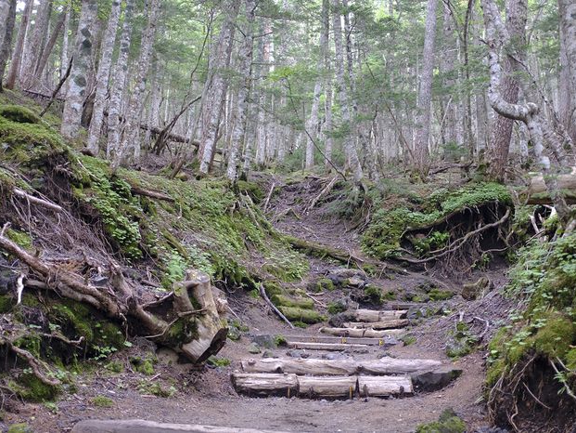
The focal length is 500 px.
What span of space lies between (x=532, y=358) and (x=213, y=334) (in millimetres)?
3551

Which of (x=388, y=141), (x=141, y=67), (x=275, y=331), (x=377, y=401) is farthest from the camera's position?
(x=388, y=141)

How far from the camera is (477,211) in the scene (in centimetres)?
1397

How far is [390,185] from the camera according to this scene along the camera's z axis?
15849 millimetres

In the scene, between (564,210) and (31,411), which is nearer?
(31,411)

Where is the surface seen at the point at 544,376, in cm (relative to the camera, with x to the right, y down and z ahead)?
(224, 140, 425)

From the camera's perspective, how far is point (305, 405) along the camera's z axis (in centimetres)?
582

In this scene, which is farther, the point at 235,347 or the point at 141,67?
the point at 141,67

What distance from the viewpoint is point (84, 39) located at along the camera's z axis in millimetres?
10972

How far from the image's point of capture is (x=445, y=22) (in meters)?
25.0

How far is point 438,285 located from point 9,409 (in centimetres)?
1067

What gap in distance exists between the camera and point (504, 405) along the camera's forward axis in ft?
14.6

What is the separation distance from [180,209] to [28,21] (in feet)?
48.8

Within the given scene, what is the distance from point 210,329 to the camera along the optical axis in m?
6.10

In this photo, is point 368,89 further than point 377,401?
Yes

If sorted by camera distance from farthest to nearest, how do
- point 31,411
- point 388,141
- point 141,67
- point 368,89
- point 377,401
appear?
point 388,141 > point 368,89 > point 141,67 > point 377,401 > point 31,411

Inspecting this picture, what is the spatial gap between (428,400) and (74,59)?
32.1ft

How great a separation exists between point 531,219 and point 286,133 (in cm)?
3340

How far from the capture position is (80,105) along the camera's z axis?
35.3ft

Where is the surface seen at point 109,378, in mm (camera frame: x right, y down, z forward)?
(-1828, 1664, 5153)

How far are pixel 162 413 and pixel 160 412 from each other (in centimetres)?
5

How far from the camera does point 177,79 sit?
30.4 metres

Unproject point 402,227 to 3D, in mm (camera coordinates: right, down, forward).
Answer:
(3386, 317, 14589)
